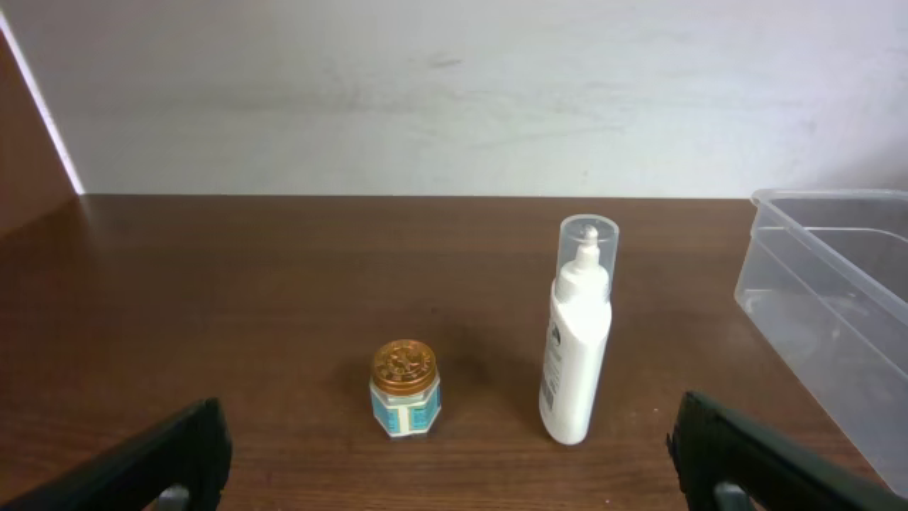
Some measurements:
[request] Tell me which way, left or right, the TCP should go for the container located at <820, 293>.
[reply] right
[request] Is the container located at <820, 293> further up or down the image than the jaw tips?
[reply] up
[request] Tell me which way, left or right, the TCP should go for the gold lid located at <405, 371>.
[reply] left
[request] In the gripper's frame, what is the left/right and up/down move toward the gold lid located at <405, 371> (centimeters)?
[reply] left: 3.0 centimeters, then down: 10.9 centimeters
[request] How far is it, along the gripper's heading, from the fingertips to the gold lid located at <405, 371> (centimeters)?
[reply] 14.5 centimeters
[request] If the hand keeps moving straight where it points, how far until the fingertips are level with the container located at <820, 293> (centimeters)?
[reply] 19.9 centimeters
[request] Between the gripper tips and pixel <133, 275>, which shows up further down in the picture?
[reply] the gripper tips
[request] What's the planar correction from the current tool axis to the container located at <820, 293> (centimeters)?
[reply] right: 25.0 centimeters, then down: 8.7 centimeters
